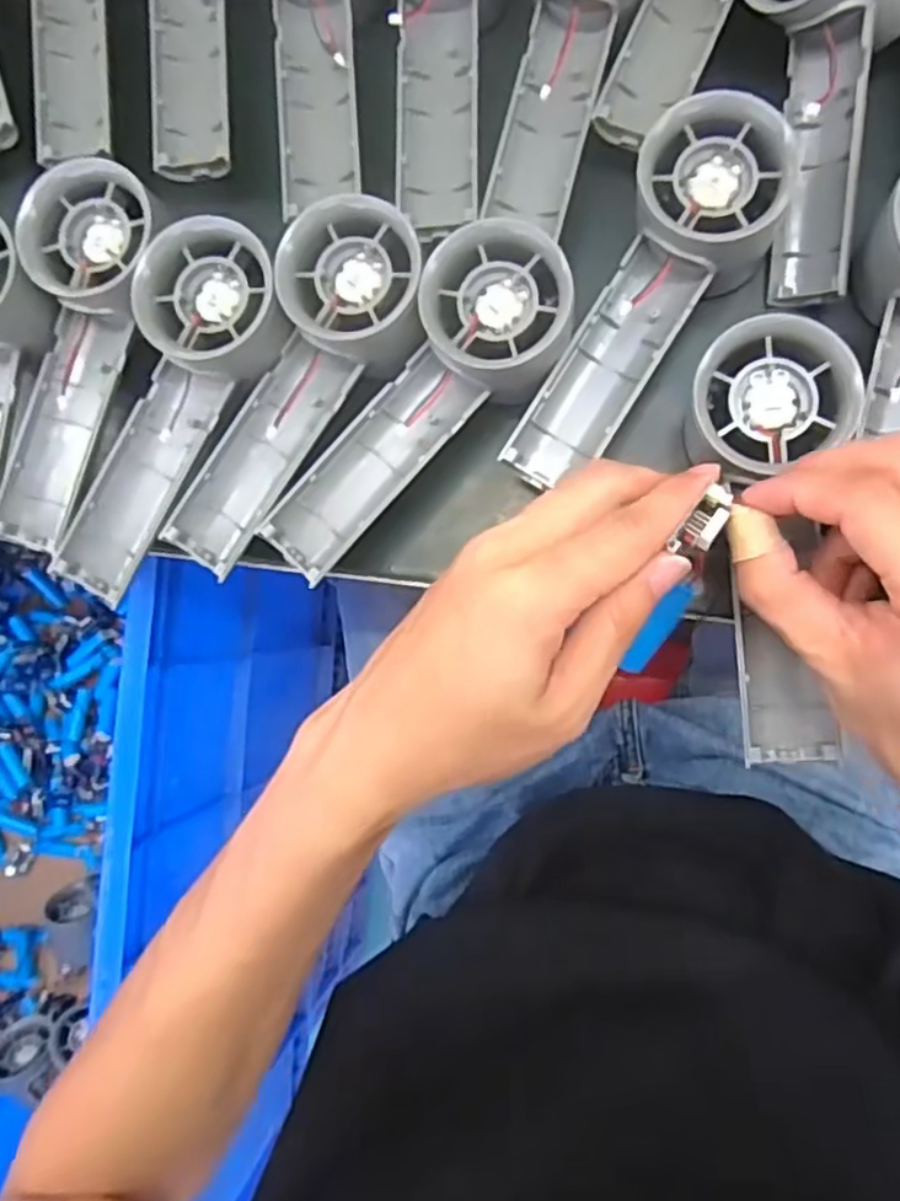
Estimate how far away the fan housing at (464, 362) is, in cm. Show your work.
Opposite edges: (539, 227), (317, 583)
Real size ≈ 16.7 cm
Apparent size = √((539 − 317)² + (583 − 227)²) = 420 px
Focal length ≈ 780 px
Distance = focal length × real size ÷ apparent size = 780 × 16.7 ÷ 420 = 31.0 cm
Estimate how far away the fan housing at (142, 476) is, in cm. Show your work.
Opposite edges: (250, 229), (71, 582)
Real size ≈ 16.2 cm
Apparent size = √((250 − 71)² + (582 − 229)²) = 396 px
Distance = focal length × real size ÷ apparent size = 780 × 16.2 ÷ 396 = 31.9 cm
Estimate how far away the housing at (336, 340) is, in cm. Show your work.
Opposite edges: (373, 196), (220, 578)
Real size ≈ 16.6 cm
Apparent size = √((373 − 220)² + (578 − 196)²) = 412 px
Distance = focal length × real size ÷ apparent size = 780 × 16.6 ÷ 412 = 31.4 cm
